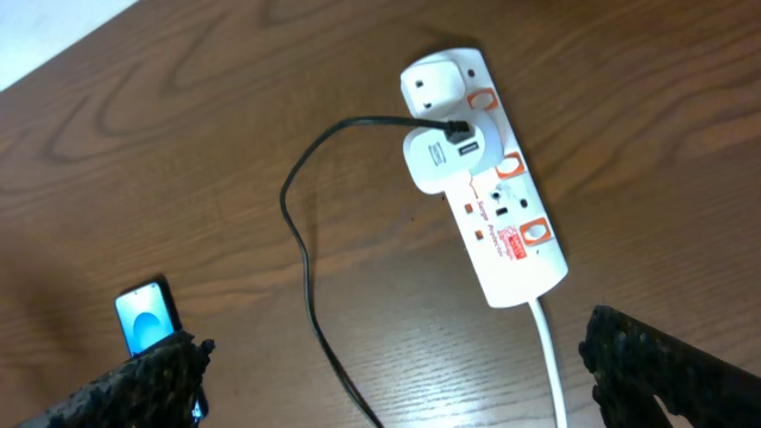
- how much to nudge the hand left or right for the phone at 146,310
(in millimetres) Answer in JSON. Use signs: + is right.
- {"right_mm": -256}
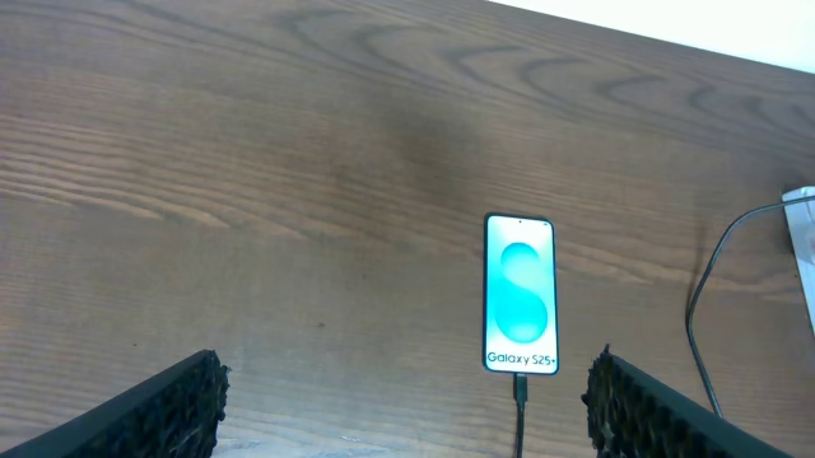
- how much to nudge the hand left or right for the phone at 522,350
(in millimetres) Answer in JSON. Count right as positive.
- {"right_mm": 108}
